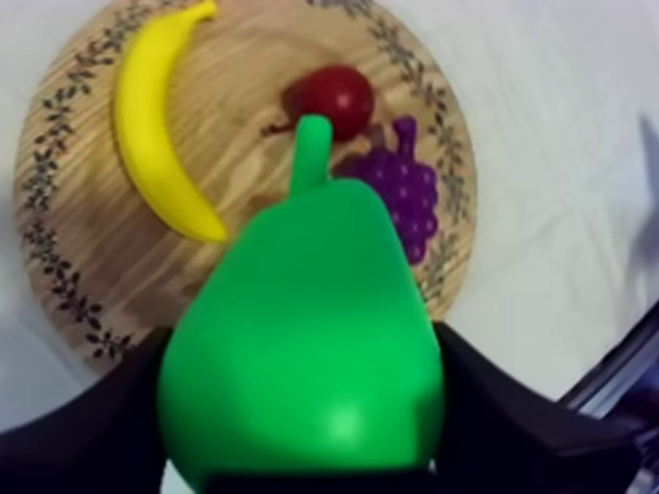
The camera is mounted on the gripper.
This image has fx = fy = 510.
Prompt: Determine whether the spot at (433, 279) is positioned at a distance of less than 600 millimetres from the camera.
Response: Yes.

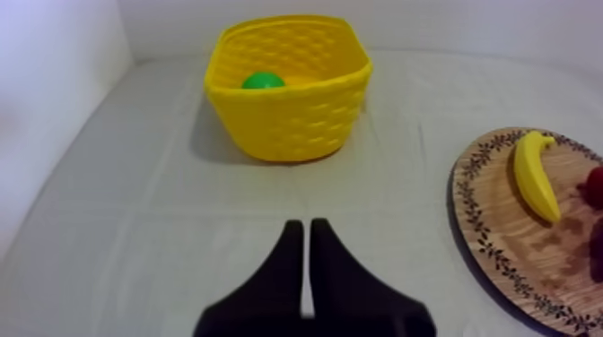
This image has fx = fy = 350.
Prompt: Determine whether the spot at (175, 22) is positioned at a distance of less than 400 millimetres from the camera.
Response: No.

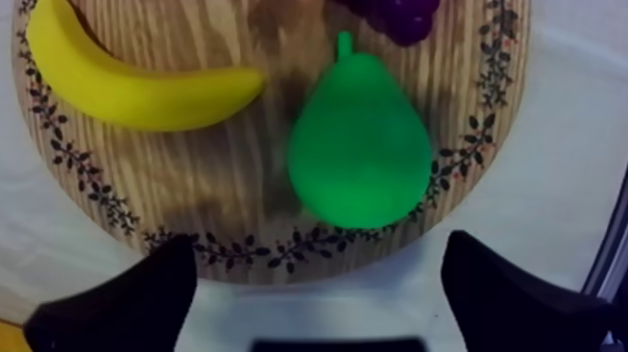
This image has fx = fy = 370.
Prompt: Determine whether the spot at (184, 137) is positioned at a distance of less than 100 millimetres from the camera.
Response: No.

